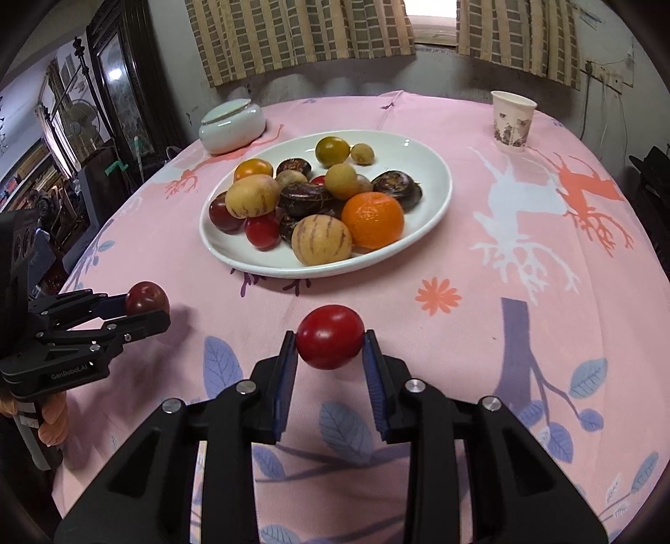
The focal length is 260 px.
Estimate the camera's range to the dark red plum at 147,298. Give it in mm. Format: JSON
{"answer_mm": 154}

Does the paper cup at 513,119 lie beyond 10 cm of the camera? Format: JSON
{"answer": true}

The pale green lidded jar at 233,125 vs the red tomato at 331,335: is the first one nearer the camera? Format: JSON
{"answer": false}

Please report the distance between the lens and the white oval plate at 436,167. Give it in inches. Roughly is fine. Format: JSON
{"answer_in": 9}

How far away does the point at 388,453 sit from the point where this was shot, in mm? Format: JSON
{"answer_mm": 117}

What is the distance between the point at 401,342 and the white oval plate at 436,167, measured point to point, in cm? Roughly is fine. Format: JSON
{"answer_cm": 18}

